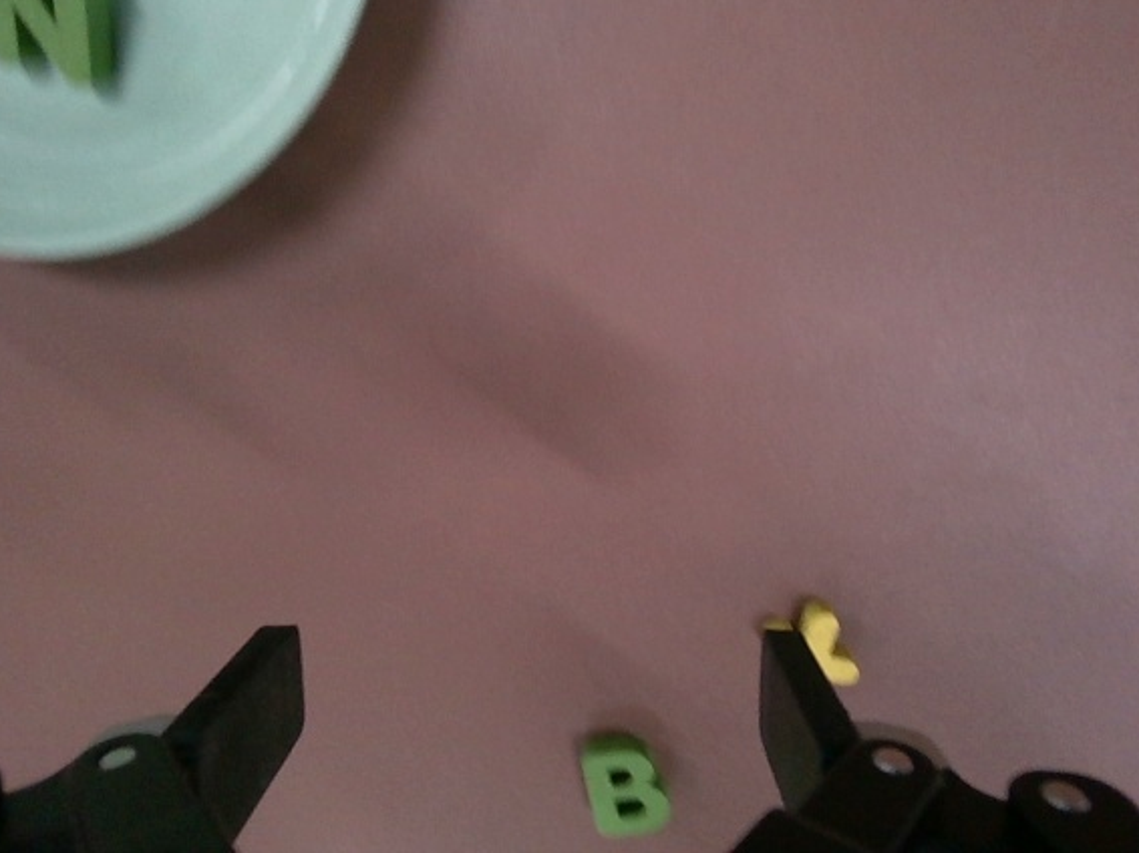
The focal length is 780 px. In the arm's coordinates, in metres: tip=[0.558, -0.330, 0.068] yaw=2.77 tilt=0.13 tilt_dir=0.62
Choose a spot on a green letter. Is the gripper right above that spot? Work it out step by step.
Green letter: at (624, 787)
Going straight down, the gripper lands at: (563, 535)
Gap right in the picture: about 0.017 m
Gap up in the picture: about -0.085 m
Picture right, in the arm's axes = (cos(yaw), sin(yaw)) = (cos(2.77), sin(2.77)) = (-0.932, 0.363)
Picture up, in the arm's axes = (-sin(yaw), cos(yaw)) = (-0.363, -0.932)
Move = gap right * picture right + gap up * picture up = 0.017 * (-0.932, 0.363) + (-0.085) * (-0.363, -0.932) = (0.015, 0.085) m
Goal = tip + move = (0.558, -0.330) + (0.015, 0.085) = (0.573, -0.245) m
Length of the move = sqrt(0.015^2 + 0.085^2) = 0.086 m
Lined up (within 0.02 m)? 0.086 >= 0.02, so no
